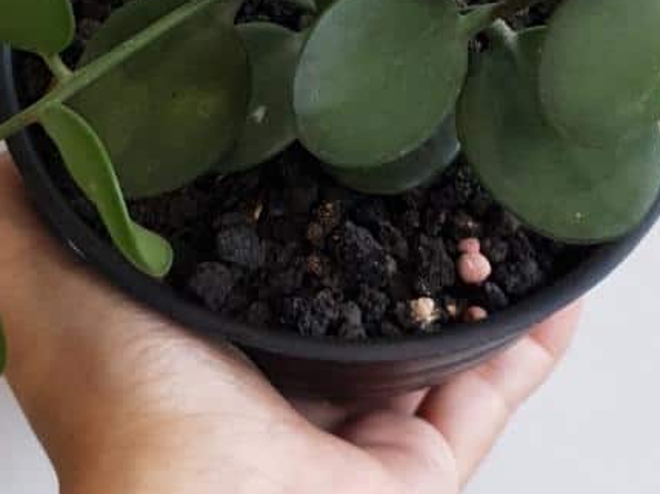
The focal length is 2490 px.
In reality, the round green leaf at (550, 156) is 38 mm wide.
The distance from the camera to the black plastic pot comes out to 451 mm.
